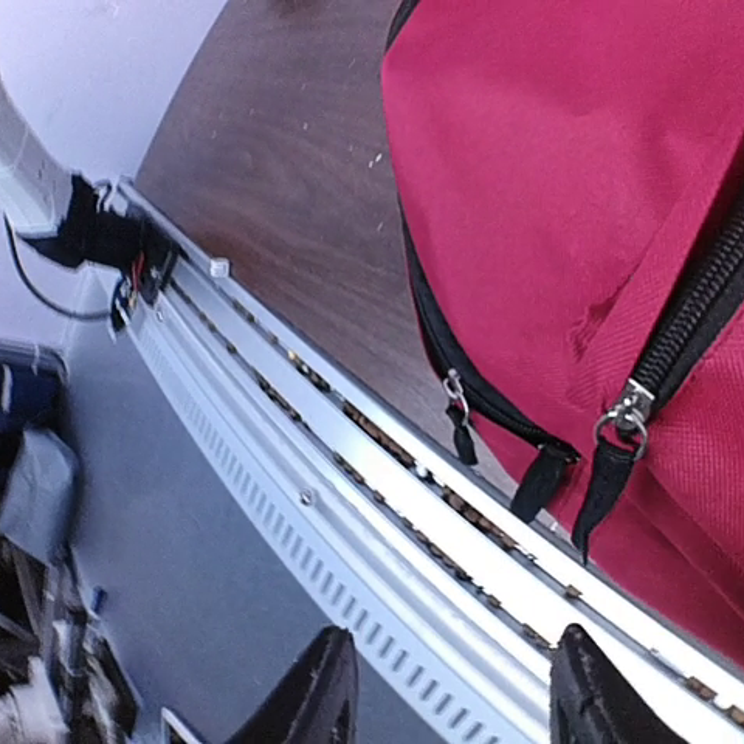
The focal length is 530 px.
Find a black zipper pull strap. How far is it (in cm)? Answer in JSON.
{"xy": [544, 479], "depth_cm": 16.8}
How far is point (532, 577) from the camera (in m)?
0.225
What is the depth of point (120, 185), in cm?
62.4
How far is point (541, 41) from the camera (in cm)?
16.3
